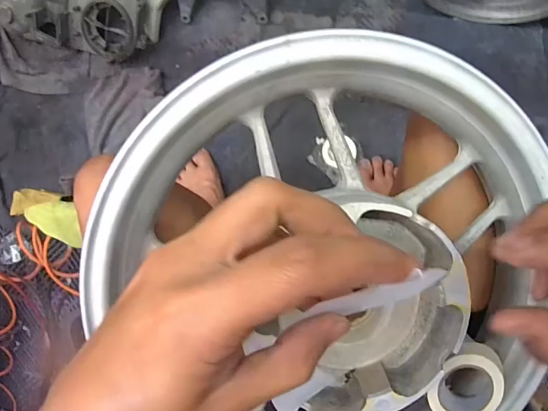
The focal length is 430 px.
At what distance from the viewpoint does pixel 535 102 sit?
2.549 ft

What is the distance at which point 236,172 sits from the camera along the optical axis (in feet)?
2.732

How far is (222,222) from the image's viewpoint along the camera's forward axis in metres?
0.154

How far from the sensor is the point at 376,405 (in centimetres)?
24.8

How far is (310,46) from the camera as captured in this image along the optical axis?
0.832 ft

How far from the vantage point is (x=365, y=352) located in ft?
0.928

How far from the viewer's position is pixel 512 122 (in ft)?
0.852

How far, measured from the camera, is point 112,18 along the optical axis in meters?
0.781

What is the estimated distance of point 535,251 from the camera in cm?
13.1
